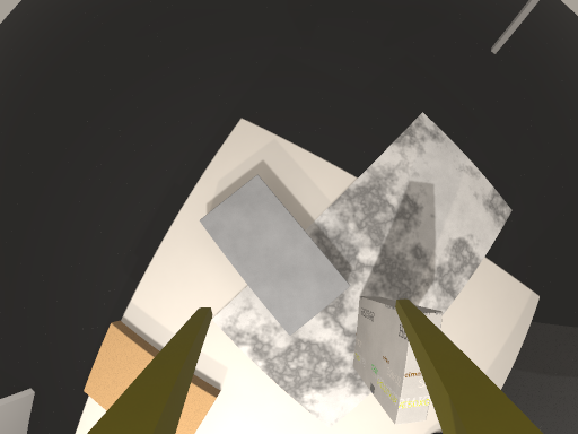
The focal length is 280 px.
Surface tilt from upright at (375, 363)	0°
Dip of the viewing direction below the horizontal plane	79°
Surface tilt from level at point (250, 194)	0°
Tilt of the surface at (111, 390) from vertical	90°
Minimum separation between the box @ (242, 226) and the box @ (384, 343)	2.4cm
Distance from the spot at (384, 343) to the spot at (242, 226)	20.6cm
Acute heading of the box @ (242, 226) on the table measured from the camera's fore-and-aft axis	40°
